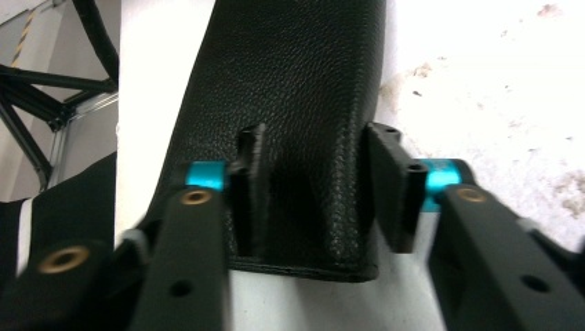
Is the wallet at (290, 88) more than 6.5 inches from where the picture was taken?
no
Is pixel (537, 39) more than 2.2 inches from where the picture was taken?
yes
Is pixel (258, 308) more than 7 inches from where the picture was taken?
no
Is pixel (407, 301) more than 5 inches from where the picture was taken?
no
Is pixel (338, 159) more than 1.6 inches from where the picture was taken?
yes
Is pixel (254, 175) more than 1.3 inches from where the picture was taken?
yes
